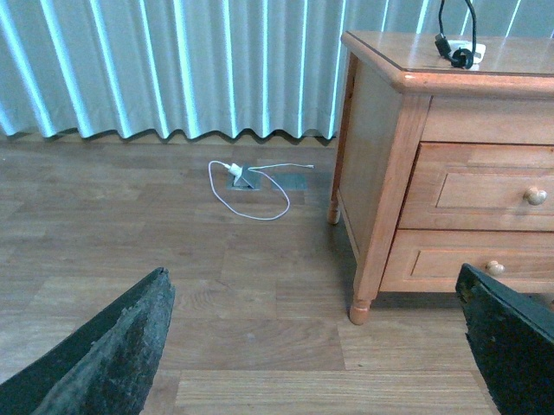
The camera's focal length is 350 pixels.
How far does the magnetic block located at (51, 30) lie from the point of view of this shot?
not found

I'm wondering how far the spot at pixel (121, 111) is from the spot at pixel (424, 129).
1.233 m

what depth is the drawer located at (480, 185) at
0.516 m

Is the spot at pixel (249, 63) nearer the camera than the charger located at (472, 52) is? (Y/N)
N

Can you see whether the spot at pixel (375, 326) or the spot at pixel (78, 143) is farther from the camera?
the spot at pixel (78, 143)

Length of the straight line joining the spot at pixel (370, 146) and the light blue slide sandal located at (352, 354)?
can't see any light blue slide sandal

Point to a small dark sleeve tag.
small dark sleeve tag not visible

